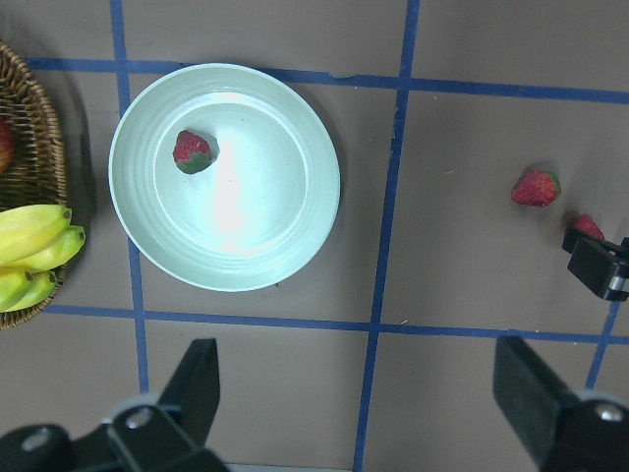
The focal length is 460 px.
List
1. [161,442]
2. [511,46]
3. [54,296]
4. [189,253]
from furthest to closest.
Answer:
[54,296] > [189,253] > [511,46] > [161,442]

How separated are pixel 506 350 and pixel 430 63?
309 millimetres

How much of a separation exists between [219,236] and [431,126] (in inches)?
8.49

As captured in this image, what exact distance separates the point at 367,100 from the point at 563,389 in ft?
1.06

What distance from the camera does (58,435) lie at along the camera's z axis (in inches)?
3.72

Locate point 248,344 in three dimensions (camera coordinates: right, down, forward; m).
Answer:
(-0.077, 0.114, 0.477)

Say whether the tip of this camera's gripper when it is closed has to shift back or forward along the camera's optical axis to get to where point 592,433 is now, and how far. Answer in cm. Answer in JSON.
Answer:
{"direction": "back", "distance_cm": 6.8}

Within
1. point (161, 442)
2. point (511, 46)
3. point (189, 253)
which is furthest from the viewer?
point (189, 253)

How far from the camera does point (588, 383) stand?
492mm

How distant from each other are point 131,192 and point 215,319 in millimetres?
150

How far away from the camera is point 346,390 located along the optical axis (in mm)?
496

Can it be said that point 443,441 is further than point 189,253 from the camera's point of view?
Yes

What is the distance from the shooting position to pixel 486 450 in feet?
1.72

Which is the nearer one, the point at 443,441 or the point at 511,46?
the point at 511,46

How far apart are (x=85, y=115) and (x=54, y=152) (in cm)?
4.7

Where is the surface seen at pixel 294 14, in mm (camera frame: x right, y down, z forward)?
(-23, -179, 372)

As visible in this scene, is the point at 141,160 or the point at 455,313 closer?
the point at 141,160

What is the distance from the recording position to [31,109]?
38.4cm

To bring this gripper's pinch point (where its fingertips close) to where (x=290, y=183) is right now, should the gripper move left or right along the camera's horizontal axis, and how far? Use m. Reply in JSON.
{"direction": "left", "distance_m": 0.040}

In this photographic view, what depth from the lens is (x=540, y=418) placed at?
11.3 cm

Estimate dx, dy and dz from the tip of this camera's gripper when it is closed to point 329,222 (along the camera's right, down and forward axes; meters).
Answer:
(-0.005, -0.049, 0.246)

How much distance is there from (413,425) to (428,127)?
32.6cm

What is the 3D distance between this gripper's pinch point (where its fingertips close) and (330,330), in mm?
317

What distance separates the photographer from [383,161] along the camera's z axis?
412 mm

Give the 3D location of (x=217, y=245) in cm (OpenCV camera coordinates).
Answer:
(-9.8, 1.0, 43.0)

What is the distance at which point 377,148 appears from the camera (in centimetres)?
40.8

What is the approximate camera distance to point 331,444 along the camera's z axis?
52.2 centimetres
